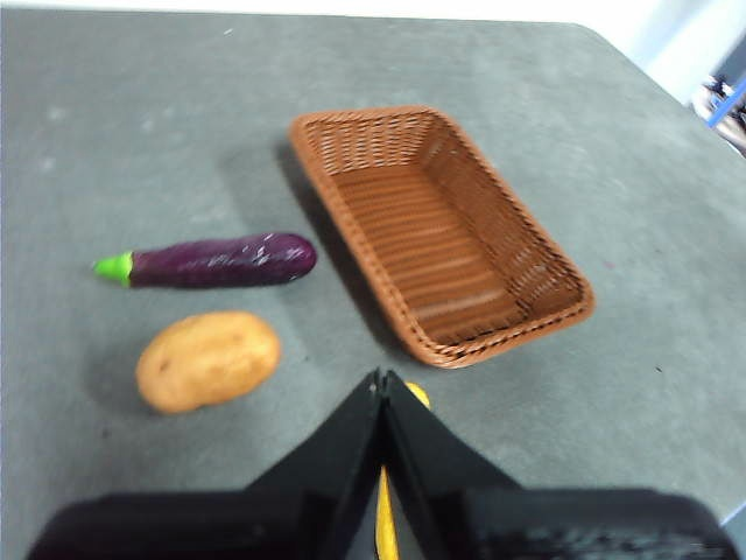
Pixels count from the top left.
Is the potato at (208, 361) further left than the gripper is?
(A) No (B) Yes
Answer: (B) Yes
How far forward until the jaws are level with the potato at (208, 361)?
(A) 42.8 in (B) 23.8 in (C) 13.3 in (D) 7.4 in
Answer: (D) 7.4 in
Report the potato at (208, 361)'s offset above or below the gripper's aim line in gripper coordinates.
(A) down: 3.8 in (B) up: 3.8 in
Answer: (A) down: 3.8 in
